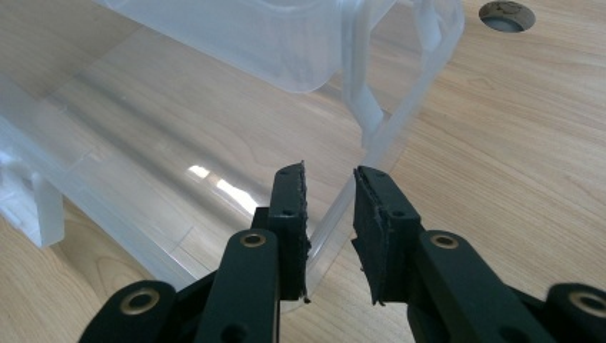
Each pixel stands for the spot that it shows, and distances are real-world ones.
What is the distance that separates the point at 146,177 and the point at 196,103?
0.079 meters

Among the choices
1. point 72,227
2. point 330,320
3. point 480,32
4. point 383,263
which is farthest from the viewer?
point 480,32

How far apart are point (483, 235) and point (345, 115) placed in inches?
5.21

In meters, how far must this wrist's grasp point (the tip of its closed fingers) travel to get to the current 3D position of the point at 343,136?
0.139

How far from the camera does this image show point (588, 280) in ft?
0.590

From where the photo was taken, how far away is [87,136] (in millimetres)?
266

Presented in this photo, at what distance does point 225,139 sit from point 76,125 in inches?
5.53

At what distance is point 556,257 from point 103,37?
445 mm

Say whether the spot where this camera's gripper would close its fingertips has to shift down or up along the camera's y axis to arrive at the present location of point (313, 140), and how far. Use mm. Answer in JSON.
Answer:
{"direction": "up", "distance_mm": 30}

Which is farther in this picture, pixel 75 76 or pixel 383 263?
pixel 75 76

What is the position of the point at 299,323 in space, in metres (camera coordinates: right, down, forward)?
(-0.002, 0.089, 0.180)

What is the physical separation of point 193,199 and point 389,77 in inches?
7.60

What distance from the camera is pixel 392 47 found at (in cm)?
29.3

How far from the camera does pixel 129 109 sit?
27.9 cm

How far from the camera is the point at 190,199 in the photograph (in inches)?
8.96

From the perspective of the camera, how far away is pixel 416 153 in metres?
0.232

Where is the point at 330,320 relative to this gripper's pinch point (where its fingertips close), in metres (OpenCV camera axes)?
(0.008, 0.080, 0.067)

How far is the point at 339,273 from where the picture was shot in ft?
0.632

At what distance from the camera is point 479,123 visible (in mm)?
242

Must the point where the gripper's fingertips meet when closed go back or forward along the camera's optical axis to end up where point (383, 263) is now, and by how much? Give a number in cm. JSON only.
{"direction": "back", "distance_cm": 3.5}

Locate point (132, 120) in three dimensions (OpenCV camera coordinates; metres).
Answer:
(-0.149, -0.044, 0.271)

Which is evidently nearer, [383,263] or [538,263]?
[383,263]

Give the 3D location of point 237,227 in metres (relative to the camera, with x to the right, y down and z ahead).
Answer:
(-0.044, 0.039, 0.213)

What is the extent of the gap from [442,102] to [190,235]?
22.1 centimetres

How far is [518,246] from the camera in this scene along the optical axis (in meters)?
0.193

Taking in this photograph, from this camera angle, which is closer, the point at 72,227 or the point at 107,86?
the point at 72,227

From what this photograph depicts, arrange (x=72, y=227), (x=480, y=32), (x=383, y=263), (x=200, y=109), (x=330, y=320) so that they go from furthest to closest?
(x=480, y=32), (x=200, y=109), (x=72, y=227), (x=330, y=320), (x=383, y=263)
